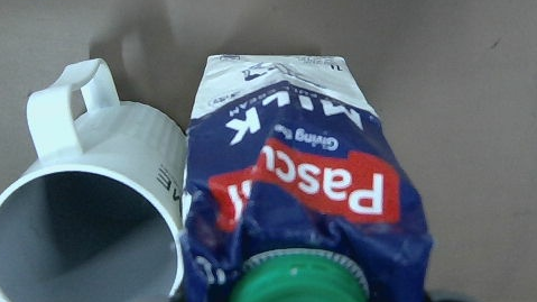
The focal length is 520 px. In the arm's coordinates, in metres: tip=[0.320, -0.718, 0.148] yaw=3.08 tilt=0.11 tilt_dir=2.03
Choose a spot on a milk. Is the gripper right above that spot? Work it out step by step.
Milk: at (303, 192)
Where the gripper would land: (261, 131)
Error right in the picture: about 0.000 m
Error up in the picture: about 0.035 m, after correcting for the viewing angle (in raw pixels, the point is below the landing spot)
Picture right, in the arm's axes = (cos(yaw), sin(yaw)) = (cos(3.08), sin(3.08)) = (-0.998, 0.062)
Picture up, in the arm's axes = (-sin(yaw), cos(yaw)) = (-0.062, -0.998)
Move = error right * picture right + error up * picture up = 0.000 * (-0.998, 0.062) + 0.035 * (-0.062, -0.998) = (-0.002, -0.035) m
New position = tip + move = (0.320, -0.718) + (-0.002, -0.035) = (0.318, -0.753) m
Distance to move = sqrt((-0.002)^2 + (-0.035)^2) = 0.035 m
Lined up (within 0.02 m)? 0.035 >= 0.02, so no
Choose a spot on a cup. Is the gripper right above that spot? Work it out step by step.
Cup: at (84, 248)
Where the gripper would land: (261, 131)
Error right in the picture: about -0.093 m
Error up in the picture: about -0.045 m
Picture right, in the arm's axes = (cos(yaw), sin(yaw)) = (cos(3.08), sin(3.08)) = (-0.998, 0.062)
Picture up, in the arm's axes = (-sin(yaw), cos(yaw)) = (-0.062, -0.998)
Move = error right * picture right + error up * picture up = -0.093 * (-0.998, 0.062) + (-0.045) * (-0.062, -0.998) = (0.096, 0.039) m
New position = tip + move = (0.320, -0.718) + (0.096, 0.039) = (0.416, -0.679) m
Distance to move = sqrt(0.096^2 + 0.039^2) = 0.104 m
Lined up (within 0.02 m)? 0.104 >= 0.02, so no
